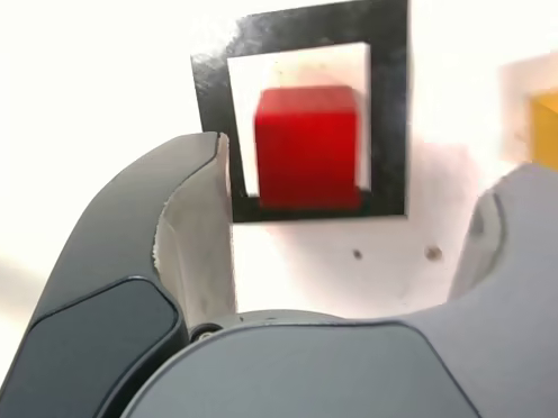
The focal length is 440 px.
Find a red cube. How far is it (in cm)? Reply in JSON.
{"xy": [305, 125], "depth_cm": 17.0}
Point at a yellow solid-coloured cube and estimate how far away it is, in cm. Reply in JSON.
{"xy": [557, 111], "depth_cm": 16.9}
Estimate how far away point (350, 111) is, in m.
0.165
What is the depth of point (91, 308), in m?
0.070
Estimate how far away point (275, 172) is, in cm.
18.0
